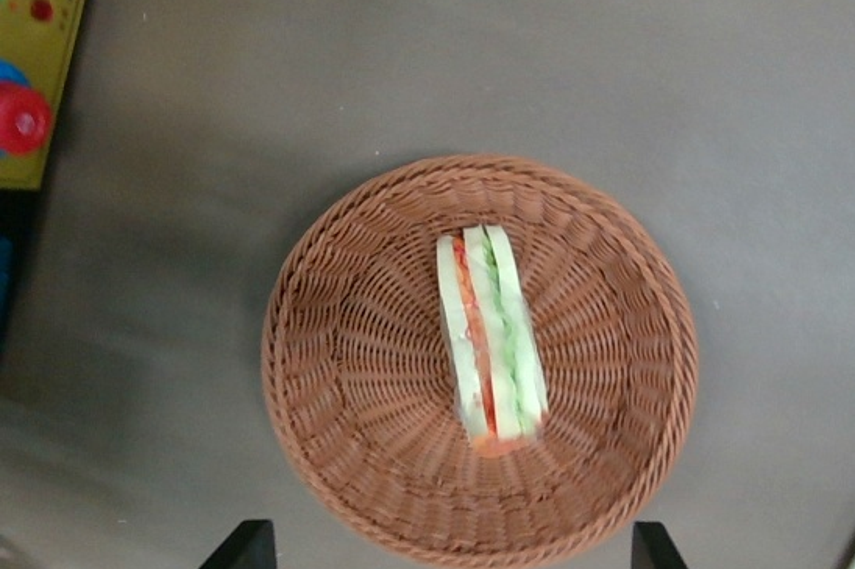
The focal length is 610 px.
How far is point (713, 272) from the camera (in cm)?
43.5
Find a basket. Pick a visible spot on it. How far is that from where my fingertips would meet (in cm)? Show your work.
Where the fingertips would meet: pixel (458, 529), depth ≈ 16.3 cm
Basket: pixel (312, 420), depth ≈ 43.9 cm
Ahead = object depth - fingertip depth = 43.9 - 16.3 = 27.6 cm
Right of the fingertips ≈ -12.6 cm
Down from the fingertips ≈ 0.9 cm
Distance = √(ahead² + right² + down²) = √(27.6² + (-12.6)² + 0.9²) = 30.4 cm
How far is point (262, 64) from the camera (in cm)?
41.6
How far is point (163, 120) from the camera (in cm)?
42.8
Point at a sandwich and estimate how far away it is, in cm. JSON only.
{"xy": [492, 340], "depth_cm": 37.0}
